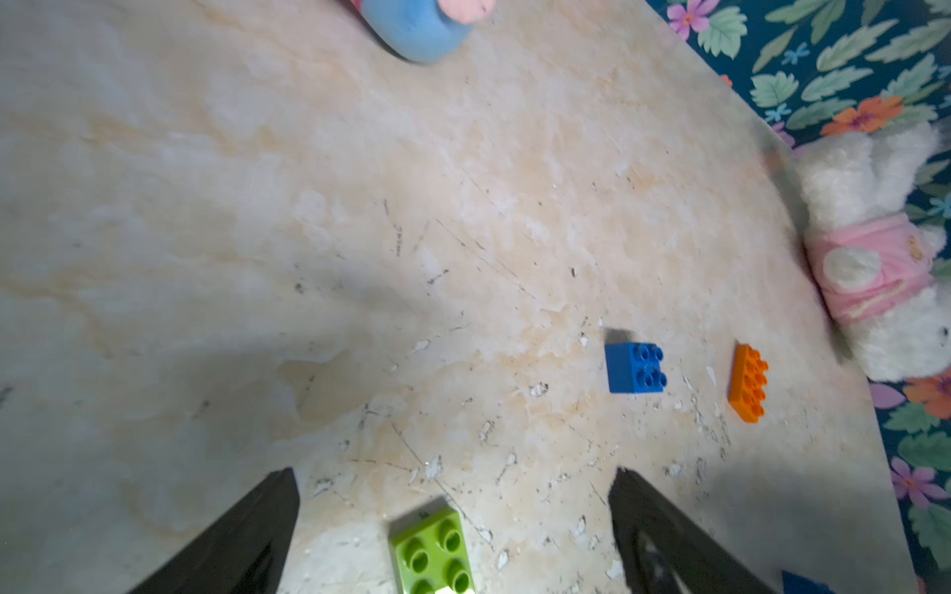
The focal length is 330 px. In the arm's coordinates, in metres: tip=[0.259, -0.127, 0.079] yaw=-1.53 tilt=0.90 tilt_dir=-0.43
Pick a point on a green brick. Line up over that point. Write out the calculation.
Green brick: pixel (433, 549)
Going straight down, the gripper lands at: (385, 458)
Gap right in the image: about 0.022 m
Gap up in the image: about -0.035 m
Image right, in the arm's axes = (cos(yaw), sin(yaw)) = (cos(-1.53), sin(-1.53)) = (0.041, -0.999)
Image up, in the arm's axes = (-sin(yaw), cos(yaw)) = (0.999, 0.041)
Move = gap right * image right + gap up * image up = 0.022 * (0.041, -0.999) + (-0.035) * (0.999, 0.041) = (-0.034, -0.023) m
Target = tip + move = (0.259, -0.127) + (-0.034, -0.023) = (0.225, -0.150) m
Distance to move = sqrt((-0.034)^2 + (-0.023)^2) = 0.041 m
Lined up already (within 0.02 m)? 0.041 >= 0.02, so no
